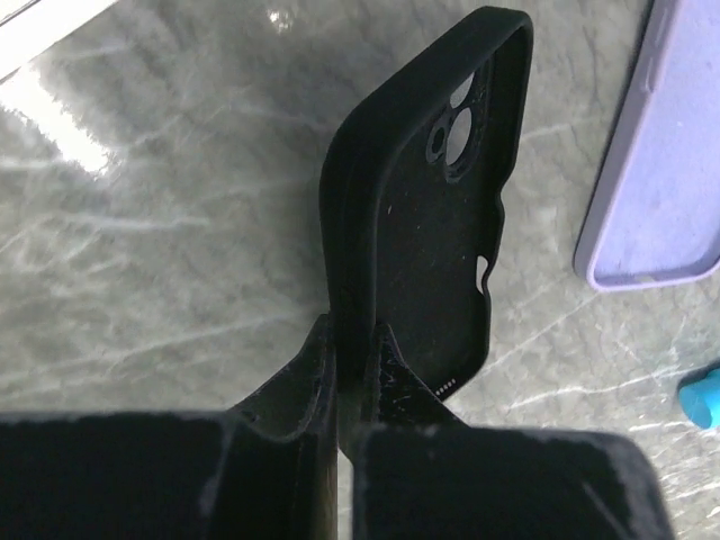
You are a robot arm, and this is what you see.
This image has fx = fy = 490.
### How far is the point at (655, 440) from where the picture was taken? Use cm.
30cm or so.

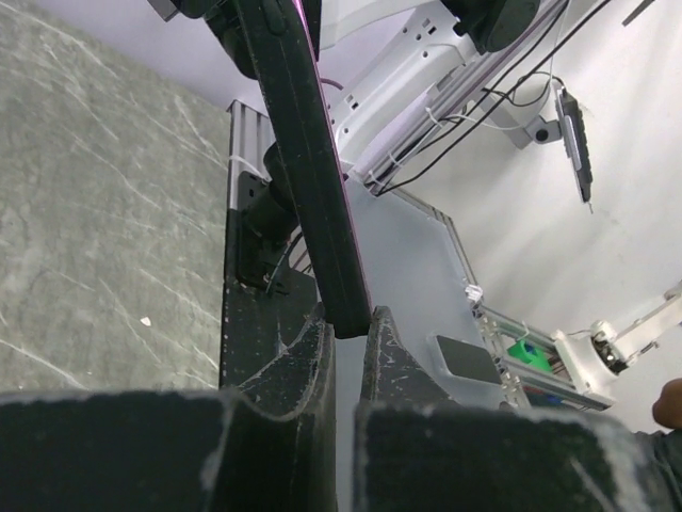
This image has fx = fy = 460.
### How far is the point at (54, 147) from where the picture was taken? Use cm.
49cm or so.

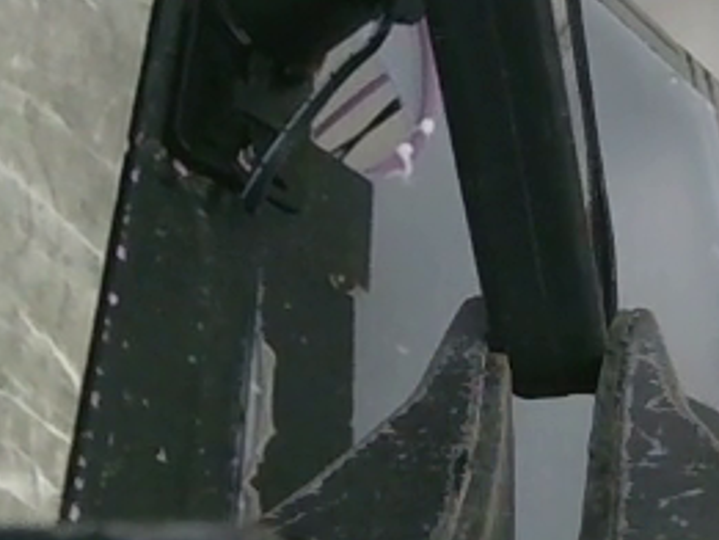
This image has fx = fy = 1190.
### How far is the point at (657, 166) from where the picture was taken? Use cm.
87cm or so.

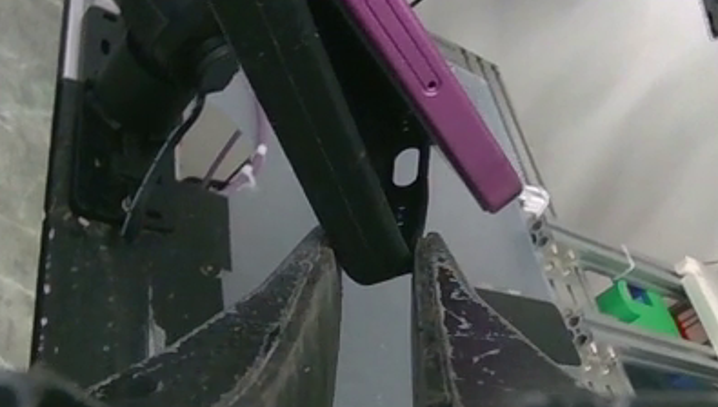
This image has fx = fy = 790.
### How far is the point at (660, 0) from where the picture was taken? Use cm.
123cm or so.

